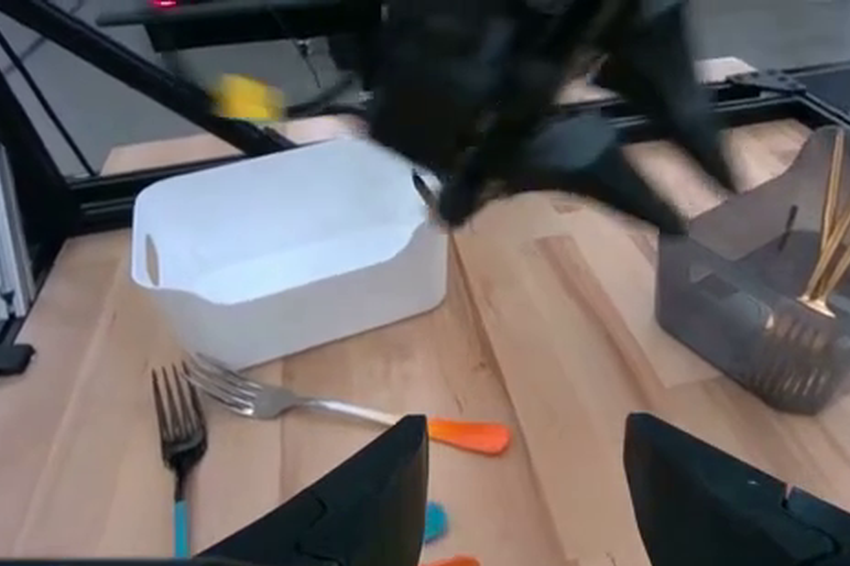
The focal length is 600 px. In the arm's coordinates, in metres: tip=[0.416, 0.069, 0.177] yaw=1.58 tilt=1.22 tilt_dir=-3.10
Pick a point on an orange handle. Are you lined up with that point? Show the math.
Orange handle: at (473, 436)
Where the gripper would land, going straight down: below the image
Error right in the image ≈ -0.028 m
Error up in the image ≈ 0.146 m
Image right, in the arm's axes = (cos(yaw), sin(yaw)) = (cos(1.58), sin(1.58)) = (-0.009, 1.000)
Image up, in the arm's axes = (-sin(yaw), cos(yaw)) = (-1.000, -0.009)
Move = error right · image right + error up · image up = -0.028 · (-0.009, 1.000) + 0.146 · (-1.000, -0.009) = (-0.146, -0.029) m
Target = tip + move = (0.416, 0.069) + (-0.146, -0.029) = (0.270, 0.040) m
Length of the move = √((-0.146)² + (-0.029)²) = 0.149 m
Lined up (within 0.02 m)? 0.149 ≥ 0.02, so no
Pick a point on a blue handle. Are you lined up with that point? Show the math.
Blue handle: at (174, 431)
Where the gripper would land, going straight down: below the image
Error right in the image ≈ -0.206 m
Error up in the image ≈ 0.156 m
Image right, in the arm's axes = (cos(yaw), sin(yaw)) = (cos(1.58), sin(1.58)) = (-0.009, 1.000)
Image up, in the arm's axes = (-sin(yaw), cos(yaw)) = (-1.000, -0.009)
Move = error right · image right + error up · image up = -0.206 · (-0.009, 1.000) + 0.156 · (-1.000, -0.009) = (-0.154, -0.207) m
Target = tip + move = (0.416, 0.069) + (-0.154, -0.207) = (0.262, -0.138) m
Length of the move = √((-0.154)² + (-0.207)²) = 0.258 m
Lined up (within 0.02 m)? 0.258 ≥ 0.02, so no
